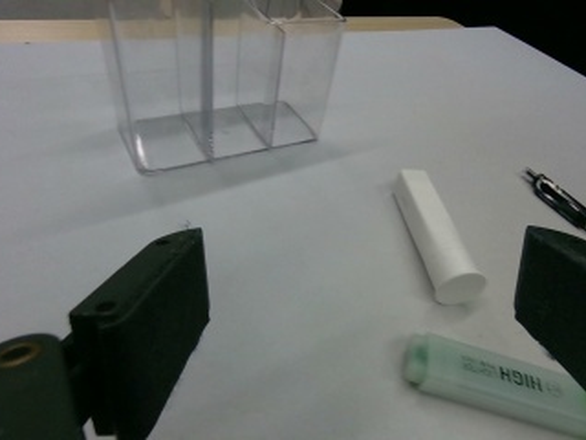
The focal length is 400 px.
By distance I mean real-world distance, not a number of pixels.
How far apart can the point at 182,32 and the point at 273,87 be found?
5.9 centimetres

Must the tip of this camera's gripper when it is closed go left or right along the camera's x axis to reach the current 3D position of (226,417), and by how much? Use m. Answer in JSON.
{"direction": "left", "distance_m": 0.046}

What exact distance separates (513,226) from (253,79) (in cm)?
19.3

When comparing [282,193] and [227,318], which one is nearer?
[227,318]

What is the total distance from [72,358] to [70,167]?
201 millimetres

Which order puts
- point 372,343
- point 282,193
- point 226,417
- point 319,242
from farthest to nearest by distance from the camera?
point 282,193 → point 319,242 → point 372,343 → point 226,417

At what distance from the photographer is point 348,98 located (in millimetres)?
348

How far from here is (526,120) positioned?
1.227 ft

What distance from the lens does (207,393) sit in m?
0.159

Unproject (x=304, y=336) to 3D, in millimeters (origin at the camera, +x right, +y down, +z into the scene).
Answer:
(6, 53, 181)

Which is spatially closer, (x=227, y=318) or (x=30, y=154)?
(x=227, y=318)

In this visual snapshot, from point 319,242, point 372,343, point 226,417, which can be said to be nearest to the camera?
point 226,417

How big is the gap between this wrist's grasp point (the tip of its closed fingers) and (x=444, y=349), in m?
0.087

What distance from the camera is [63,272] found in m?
0.189

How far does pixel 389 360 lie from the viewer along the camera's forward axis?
0.581 feet

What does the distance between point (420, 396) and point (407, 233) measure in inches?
3.90

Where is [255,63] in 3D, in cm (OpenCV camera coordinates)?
(-2.1, -8.8, 22.7)

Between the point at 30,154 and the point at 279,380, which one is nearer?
the point at 279,380

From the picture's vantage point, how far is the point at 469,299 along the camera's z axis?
199mm

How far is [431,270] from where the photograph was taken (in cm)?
20.3

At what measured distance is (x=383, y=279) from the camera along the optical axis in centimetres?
21.0

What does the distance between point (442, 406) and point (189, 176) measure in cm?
18.4

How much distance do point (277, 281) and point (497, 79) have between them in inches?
15.33

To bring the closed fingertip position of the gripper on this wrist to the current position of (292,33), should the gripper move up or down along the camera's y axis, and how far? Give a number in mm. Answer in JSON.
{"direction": "up", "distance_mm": 113}

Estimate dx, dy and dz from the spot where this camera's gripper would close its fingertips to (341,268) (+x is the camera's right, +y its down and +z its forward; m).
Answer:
(0.006, 0.018, 0.100)

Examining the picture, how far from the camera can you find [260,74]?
23.3cm

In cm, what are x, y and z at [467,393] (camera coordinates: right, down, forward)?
(7.3, 7.3, 15.9)
